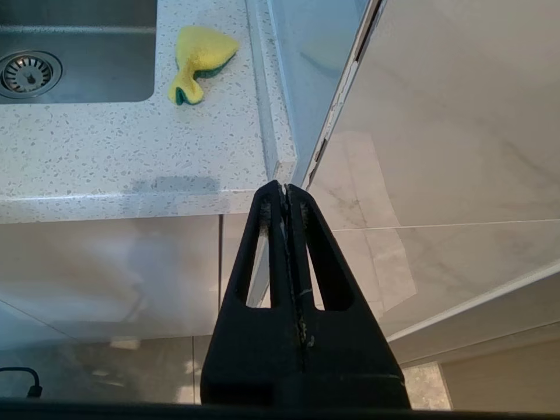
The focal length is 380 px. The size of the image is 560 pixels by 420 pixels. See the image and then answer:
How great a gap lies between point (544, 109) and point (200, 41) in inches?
10.94

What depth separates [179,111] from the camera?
1.067 ft

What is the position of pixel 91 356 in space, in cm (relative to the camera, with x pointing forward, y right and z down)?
(94.0, -49.8, 38.8)

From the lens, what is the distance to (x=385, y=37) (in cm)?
17.2

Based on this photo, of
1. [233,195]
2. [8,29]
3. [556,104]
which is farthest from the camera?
[8,29]

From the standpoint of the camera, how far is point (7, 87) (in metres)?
0.579

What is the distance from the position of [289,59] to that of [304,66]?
53 millimetres

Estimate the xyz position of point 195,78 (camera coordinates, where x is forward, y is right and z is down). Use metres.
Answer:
(0.347, -0.080, -0.124)

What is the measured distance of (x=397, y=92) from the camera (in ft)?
0.663

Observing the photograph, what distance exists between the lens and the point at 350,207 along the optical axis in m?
0.308

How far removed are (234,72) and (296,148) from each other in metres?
0.125

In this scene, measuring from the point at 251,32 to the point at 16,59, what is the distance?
1.619ft

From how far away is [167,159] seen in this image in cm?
29.6

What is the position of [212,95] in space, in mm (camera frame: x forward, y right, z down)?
(339, -62, -105)

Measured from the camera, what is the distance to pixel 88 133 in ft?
0.976

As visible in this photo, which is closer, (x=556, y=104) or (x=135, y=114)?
(x=556, y=104)

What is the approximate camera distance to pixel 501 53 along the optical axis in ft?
0.611

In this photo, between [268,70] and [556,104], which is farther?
[268,70]

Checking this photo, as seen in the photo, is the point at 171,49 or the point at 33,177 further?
the point at 171,49

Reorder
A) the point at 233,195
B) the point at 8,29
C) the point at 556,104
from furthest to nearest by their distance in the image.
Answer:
the point at 8,29 → the point at 233,195 → the point at 556,104

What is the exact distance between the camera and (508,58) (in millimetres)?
189

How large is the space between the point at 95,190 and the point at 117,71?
1.463ft

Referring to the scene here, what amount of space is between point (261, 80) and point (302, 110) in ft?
0.287
